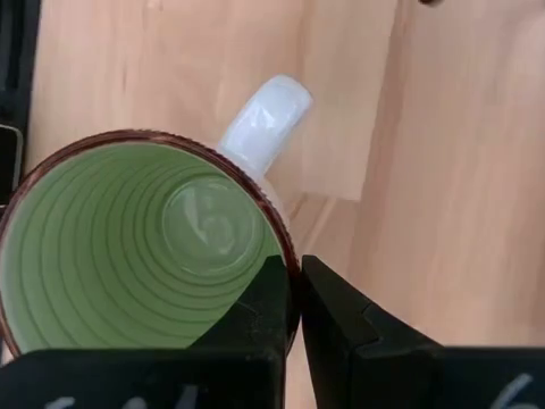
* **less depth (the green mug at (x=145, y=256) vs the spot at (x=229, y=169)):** the spot at (x=229, y=169)
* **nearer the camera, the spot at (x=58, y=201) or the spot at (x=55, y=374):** the spot at (x=55, y=374)
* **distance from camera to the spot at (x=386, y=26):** 218 millimeters
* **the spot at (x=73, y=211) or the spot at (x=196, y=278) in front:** the spot at (x=73, y=211)
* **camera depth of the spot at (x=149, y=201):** 144 millimeters
